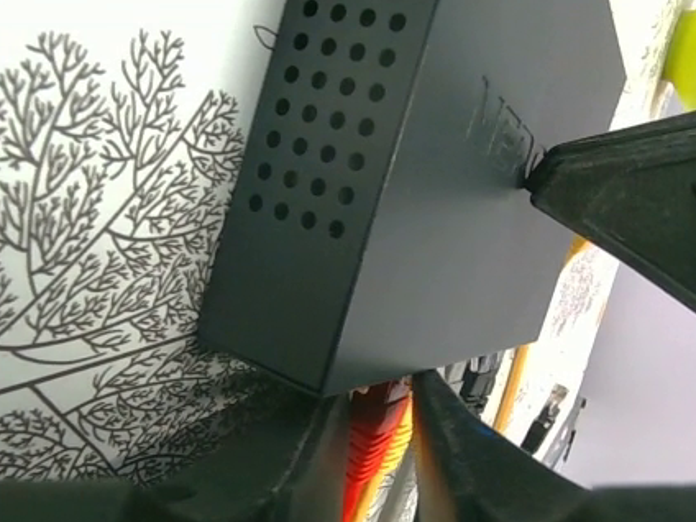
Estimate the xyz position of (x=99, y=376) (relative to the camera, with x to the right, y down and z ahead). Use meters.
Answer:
(-0.034, 0.016, 0.089)

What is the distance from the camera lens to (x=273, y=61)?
0.329 feet

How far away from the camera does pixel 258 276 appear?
9.9 centimetres

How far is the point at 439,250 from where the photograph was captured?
11.7 centimetres

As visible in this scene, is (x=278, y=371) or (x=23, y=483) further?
(x=278, y=371)

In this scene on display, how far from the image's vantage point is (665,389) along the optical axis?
68.9 centimetres

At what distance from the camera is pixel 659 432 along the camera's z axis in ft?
2.31

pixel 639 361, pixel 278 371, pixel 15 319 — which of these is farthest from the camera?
pixel 639 361

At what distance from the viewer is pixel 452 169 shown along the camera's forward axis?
112 millimetres

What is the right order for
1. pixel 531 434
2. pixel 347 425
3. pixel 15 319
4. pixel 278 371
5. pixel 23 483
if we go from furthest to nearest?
pixel 531 434
pixel 347 425
pixel 278 371
pixel 15 319
pixel 23 483

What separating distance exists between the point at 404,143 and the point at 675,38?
18.81 inches

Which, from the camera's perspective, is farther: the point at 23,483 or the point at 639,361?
the point at 639,361

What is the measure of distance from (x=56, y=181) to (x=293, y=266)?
0.113 ft

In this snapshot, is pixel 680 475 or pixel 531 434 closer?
pixel 531 434

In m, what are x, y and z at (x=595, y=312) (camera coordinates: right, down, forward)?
(0.238, 0.050, 0.604)

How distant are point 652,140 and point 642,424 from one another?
66.4cm

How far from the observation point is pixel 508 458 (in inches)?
3.36

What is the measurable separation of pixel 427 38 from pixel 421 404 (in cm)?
6.1

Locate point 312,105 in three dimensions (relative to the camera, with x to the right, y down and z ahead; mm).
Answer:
(-5, -23, 97)

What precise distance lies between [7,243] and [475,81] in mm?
75

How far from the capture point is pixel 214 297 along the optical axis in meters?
0.10

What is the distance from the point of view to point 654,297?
673 millimetres

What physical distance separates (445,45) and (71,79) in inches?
2.03
